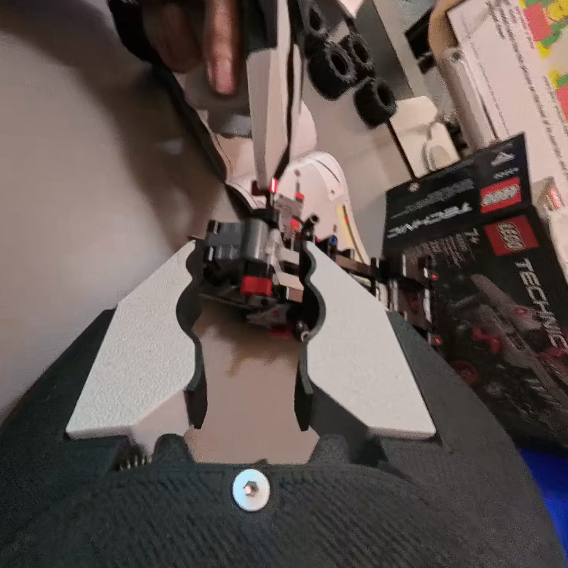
Tell me the distance from the viewpoint to the spot at pixel 420,420. (in centimetres) Format: JSON
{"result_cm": 6.9}
Distance of the spot at pixel 460,220 from the lens in centimetres? Format: JSON
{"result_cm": 31.8}
How far from the spot at pixel 328,71 is the spot at pixel 420,420 in centimetres? Format: JSON
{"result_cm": 38.5}
